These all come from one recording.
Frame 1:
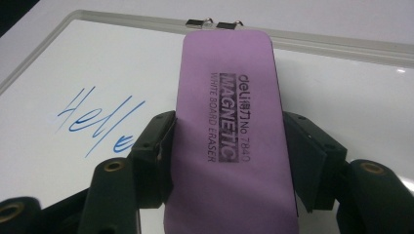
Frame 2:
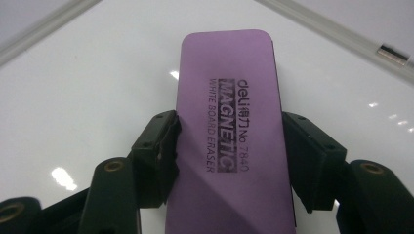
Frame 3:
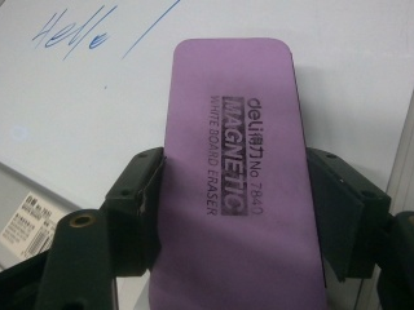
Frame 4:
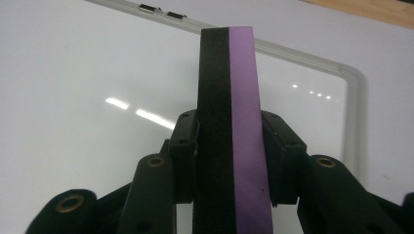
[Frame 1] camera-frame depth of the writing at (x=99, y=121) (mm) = 184
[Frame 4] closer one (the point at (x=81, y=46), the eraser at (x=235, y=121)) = eraser at (x=235, y=121)
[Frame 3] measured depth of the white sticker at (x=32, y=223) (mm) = 158
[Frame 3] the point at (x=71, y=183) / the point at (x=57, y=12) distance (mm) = 197
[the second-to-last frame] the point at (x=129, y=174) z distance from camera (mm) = 80
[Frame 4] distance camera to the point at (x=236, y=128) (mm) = 86
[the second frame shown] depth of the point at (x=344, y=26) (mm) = 157
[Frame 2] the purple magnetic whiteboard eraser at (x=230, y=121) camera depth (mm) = 87
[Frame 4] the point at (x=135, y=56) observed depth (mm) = 203
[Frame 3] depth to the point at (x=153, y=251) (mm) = 78
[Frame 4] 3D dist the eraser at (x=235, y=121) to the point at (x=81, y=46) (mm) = 194
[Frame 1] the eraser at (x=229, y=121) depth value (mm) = 88
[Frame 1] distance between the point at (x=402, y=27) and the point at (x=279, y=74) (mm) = 90
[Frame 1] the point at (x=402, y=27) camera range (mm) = 148
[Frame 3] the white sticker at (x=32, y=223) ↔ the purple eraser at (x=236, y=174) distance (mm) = 135
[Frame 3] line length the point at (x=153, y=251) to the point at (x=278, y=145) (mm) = 49
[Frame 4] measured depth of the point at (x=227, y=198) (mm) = 77
